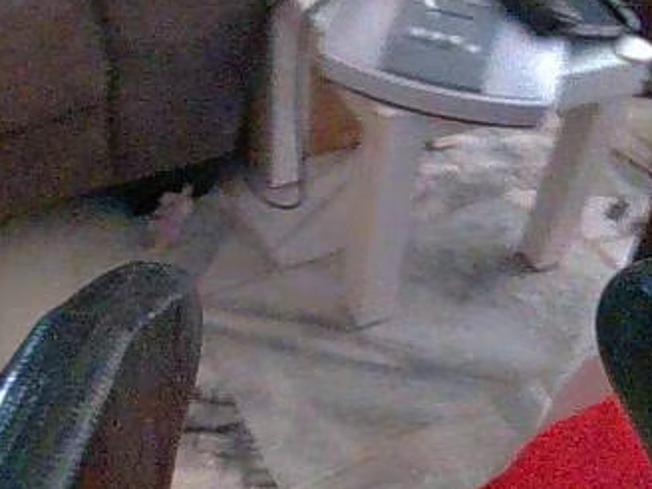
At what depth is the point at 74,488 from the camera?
0.200ft

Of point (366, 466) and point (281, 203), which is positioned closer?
point (366, 466)

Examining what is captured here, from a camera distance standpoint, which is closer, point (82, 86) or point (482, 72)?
point (482, 72)

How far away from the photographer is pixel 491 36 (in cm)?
78.1

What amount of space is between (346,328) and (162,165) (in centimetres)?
32.0

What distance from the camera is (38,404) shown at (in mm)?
66

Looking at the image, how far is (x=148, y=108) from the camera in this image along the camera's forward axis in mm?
969

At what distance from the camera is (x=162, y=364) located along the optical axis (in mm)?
87

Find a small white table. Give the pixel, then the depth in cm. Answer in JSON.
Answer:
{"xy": [380, 209], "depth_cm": 86.7}

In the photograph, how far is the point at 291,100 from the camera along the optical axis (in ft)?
3.39

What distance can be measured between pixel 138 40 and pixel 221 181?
311 mm

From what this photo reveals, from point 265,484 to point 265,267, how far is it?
1.003 feet

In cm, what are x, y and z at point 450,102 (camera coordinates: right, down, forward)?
(11.6, -13.2, 74.4)

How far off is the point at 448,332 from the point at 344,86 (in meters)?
0.38

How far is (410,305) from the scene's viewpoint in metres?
1.04

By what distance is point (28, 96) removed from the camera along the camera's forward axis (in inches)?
34.01

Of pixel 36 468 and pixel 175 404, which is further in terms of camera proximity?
pixel 175 404

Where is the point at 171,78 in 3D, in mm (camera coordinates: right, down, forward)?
(-183, -197, 956)
